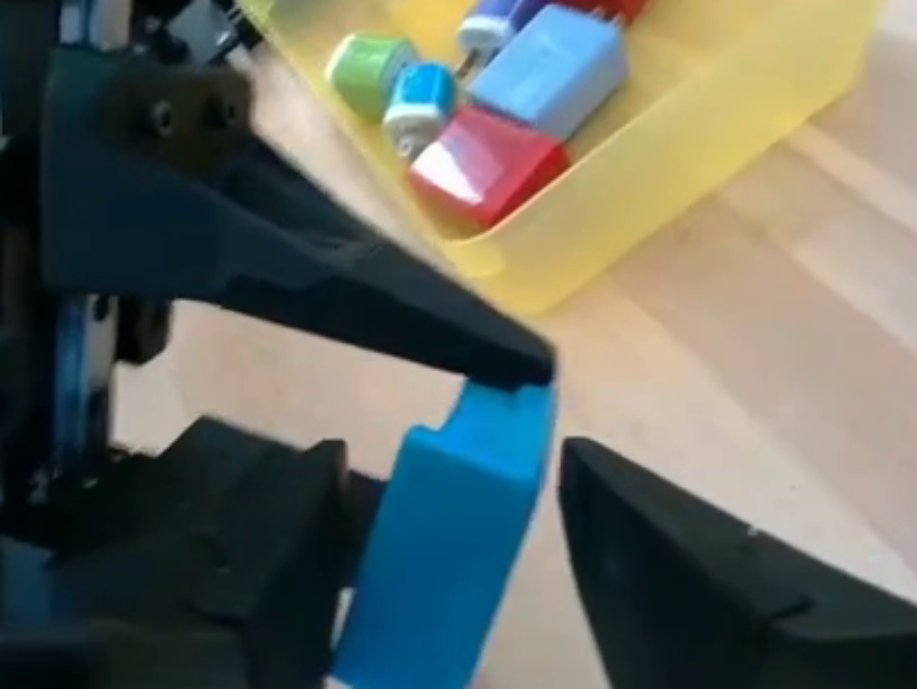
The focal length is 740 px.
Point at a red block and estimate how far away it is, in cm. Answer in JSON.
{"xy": [491, 161], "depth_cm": 30.1}
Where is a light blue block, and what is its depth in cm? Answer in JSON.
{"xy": [549, 77], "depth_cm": 30.7}
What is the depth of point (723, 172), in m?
0.28
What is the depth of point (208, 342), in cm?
36.9
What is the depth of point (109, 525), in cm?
13.0
